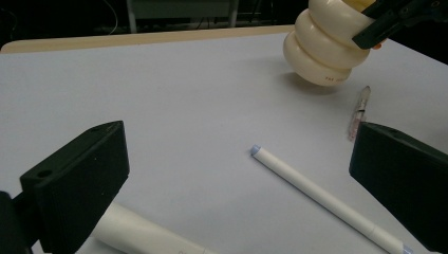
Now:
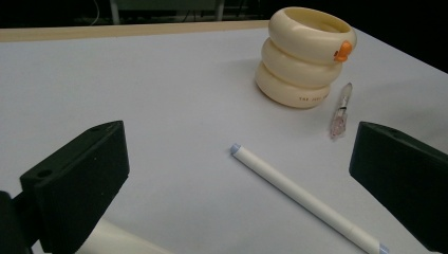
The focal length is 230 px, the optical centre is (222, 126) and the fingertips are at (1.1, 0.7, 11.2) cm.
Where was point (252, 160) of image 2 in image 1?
[271, 161]
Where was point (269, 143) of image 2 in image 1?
[289, 144]
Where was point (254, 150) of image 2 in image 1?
[273, 151]
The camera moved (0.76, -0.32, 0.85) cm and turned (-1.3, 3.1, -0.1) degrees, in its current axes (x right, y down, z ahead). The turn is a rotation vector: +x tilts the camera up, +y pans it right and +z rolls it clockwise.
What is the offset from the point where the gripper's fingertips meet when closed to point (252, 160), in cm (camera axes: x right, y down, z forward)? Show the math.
Match in image 1: (271, 161)
Lens distortion: small
With the camera's turn undone = (271, 161) rotated by (1.3, -3.1, 0.1) degrees = (258, 155)
Disparity in x = 258 - 252 = 6 px, too small to triangulate
Depth by eye ≈ 21.3 cm
Right of the camera = (x - centre x) × depth / focal length = (252 - 222) × 21.3 / 230 = 2.8 cm
Down from the camera = (y - centre y) × depth / focal length = (160 - 126) × 21.3 / 230 = 3.1 cm
From the fingertips = (right, down, depth) - fingertips = (2.8, 3.1, 21.3) - (1.1, 0.7, 11.2) = (1.7, 2.4, 10.1) cm
Between the fingers? no
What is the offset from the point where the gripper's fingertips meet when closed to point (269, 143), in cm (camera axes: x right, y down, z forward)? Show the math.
Match in image 1: (289, 144)
Lens distortion: small
With the camera's turn undone = (289, 144) rotated by (1.3, -3.1, 0.1) degrees = (276, 139)
Disparity in x = 276 - 269 = 7 px, too small to triangulate
Depth by eye ≈ 24.2 cm
Right of the camera = (x - centre x) × depth / focal length = (269 - 222) × 24.2 / 230 = 4.9 cm
Down from the camera = (y - centre y) × depth / focal length = (143 - 126) × 24.2 / 230 = 1.8 cm
From the fingertips = (right, down, depth) - fingertips = (4.9, 1.8, 24.2) - (1.1, 0.7, 11.2) = (3.8, 1.1, 13.0) cm
Between the fingers? no
